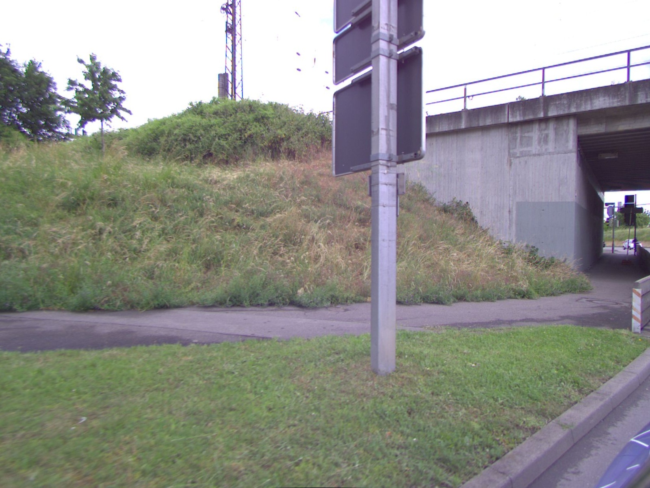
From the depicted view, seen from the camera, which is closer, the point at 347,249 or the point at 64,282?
the point at 64,282

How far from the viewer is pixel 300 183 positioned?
12972mm

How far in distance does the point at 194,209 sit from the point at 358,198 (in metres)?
4.87

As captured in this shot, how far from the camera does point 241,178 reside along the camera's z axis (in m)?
13.0

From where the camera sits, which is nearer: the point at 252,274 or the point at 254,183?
the point at 252,274

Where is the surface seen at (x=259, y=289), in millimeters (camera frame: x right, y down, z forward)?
(-1187, 786, 7282)

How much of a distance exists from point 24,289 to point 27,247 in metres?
1.87

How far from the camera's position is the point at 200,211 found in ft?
34.1

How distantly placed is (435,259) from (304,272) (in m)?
4.35

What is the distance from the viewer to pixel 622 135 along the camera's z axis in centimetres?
1448

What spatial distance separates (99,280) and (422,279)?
6622mm

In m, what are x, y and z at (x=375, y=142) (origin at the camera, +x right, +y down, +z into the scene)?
(0.48, -0.95, 3.90)

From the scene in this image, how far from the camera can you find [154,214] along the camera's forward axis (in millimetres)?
10116

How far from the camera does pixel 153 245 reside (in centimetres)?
859

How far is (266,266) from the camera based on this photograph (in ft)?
25.2

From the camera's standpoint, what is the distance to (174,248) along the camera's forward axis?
8.97m

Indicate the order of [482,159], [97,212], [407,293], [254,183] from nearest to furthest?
1. [407,293]
2. [97,212]
3. [254,183]
4. [482,159]

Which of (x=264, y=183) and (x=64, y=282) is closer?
(x=64, y=282)

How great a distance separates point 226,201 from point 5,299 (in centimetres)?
609

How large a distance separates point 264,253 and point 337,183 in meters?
5.19

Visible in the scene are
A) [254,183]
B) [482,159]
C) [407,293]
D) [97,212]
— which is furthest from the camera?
[482,159]

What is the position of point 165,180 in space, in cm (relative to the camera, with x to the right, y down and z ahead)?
(-431, -165, 1082)

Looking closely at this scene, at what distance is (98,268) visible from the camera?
6.92m
